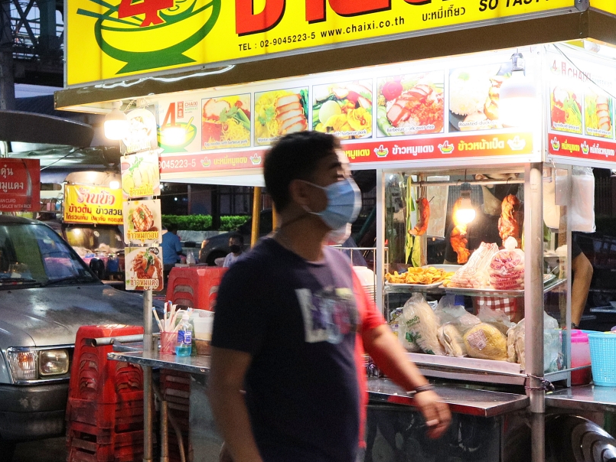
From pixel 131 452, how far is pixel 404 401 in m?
2.33

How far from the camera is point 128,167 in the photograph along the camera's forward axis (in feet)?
21.6

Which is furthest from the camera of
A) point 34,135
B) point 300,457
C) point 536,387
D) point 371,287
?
point 34,135

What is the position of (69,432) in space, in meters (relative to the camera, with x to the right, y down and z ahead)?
(-1.57, 1.33, 6.47)

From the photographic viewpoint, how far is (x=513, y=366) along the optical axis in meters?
4.97

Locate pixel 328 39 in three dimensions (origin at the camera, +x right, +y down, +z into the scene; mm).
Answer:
(98, -1011, 5393)

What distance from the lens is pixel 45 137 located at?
10.3 metres

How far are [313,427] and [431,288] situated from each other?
9.32ft

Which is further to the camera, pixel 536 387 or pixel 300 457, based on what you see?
pixel 536 387

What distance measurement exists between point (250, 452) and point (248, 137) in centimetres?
364

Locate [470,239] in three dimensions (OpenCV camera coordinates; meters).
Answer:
(0.93, 0.05, 6.10)

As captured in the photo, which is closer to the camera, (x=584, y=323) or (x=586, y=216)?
(x=586, y=216)

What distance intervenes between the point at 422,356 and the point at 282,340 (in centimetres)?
255

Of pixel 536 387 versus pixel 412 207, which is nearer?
pixel 536 387

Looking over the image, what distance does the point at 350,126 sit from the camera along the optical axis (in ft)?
19.0

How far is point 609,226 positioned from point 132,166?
69.5 feet

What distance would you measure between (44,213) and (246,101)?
803 centimetres

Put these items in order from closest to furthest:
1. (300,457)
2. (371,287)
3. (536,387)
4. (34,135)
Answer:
(300,457) → (536,387) → (371,287) → (34,135)

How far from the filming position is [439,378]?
5.29m

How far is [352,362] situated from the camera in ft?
10.1

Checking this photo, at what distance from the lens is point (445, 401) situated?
460 centimetres

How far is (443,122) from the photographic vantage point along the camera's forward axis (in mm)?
5437

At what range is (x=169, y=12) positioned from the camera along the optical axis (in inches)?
243
